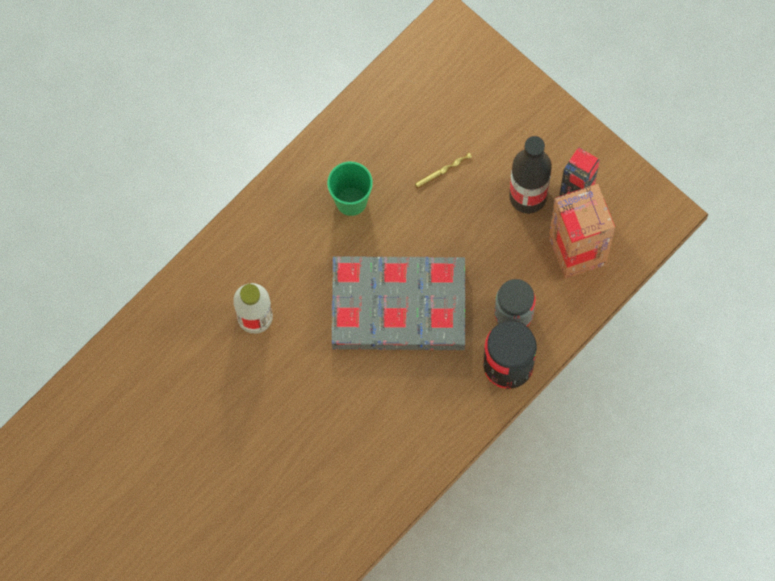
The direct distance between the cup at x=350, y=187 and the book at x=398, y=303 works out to twenty-one centimetres.
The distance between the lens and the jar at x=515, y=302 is three hundred eighty-five centimetres.
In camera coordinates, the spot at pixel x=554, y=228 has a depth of three hundred ninety centimetres.
